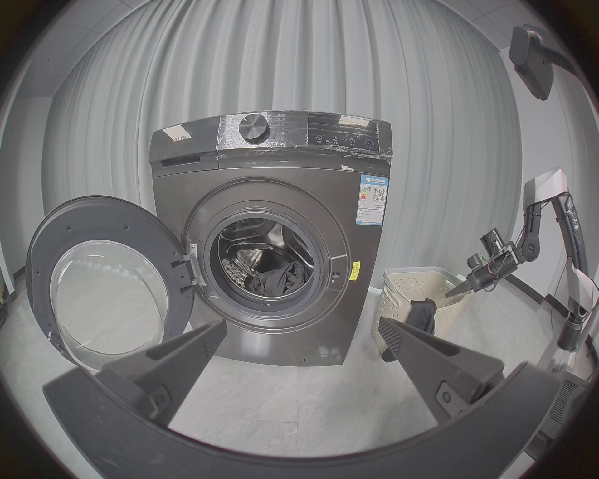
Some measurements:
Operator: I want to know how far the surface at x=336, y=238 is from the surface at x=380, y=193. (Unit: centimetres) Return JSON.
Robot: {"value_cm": 14}
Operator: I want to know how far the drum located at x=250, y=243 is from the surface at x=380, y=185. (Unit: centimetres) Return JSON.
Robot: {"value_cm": 57}
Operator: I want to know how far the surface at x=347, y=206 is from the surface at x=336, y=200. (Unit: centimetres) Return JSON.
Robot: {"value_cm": 3}
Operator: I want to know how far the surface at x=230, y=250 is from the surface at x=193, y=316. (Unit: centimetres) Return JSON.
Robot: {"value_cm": 34}
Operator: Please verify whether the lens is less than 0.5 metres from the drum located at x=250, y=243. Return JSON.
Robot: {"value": false}
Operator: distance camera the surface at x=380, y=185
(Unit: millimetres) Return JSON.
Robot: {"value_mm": 326}
